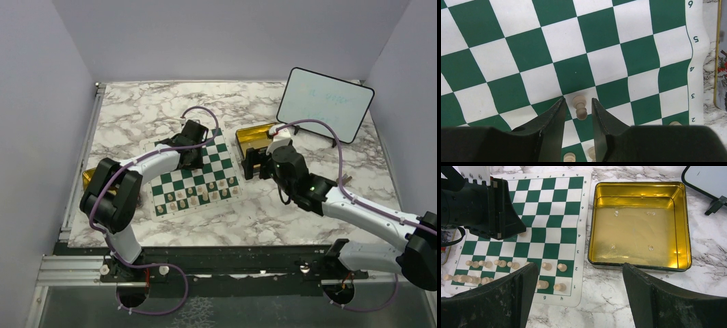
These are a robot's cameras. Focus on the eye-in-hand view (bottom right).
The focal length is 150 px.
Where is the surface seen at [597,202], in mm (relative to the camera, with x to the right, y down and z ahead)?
(29, -105, 333)

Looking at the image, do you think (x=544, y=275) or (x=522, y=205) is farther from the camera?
(x=522, y=205)

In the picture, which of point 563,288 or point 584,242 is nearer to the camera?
point 563,288

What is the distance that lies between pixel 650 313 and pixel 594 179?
1.160 ft

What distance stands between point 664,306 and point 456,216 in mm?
259

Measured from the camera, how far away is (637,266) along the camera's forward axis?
0.248 meters

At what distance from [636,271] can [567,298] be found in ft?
0.701

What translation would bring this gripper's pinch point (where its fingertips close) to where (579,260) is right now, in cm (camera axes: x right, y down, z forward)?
(-0.6, 0.8, 16.6)

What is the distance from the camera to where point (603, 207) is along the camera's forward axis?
0.339 meters

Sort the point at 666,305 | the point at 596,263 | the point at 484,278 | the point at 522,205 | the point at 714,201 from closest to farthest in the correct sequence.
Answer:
the point at 666,305
the point at 596,263
the point at 714,201
the point at 484,278
the point at 522,205

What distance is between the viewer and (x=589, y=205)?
349mm

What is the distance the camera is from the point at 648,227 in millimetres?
310

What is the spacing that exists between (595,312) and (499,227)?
0.233 m

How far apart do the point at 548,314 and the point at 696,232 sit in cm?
34.3

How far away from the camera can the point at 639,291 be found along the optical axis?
0.336ft

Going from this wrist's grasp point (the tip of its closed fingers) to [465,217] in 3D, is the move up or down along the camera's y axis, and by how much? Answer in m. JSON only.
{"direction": "up", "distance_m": 0.062}

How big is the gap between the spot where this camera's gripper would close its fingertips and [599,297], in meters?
0.164

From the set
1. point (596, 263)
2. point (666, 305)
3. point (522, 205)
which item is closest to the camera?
point (666, 305)

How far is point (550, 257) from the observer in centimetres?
32.7

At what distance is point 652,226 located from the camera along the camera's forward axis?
1.015 ft

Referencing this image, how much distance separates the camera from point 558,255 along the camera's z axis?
0.325 metres

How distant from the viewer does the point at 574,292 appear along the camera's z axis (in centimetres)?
29.8

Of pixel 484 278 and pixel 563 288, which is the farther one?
pixel 484 278

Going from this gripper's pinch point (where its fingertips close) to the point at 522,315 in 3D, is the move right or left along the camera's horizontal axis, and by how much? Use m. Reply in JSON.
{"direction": "left", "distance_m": 0.043}

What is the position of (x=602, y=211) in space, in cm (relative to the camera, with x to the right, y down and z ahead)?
(4.0, -8.5, 33.7)

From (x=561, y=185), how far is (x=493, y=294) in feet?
1.164

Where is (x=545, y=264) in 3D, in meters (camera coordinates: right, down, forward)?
(-0.080, 0.034, 0.298)
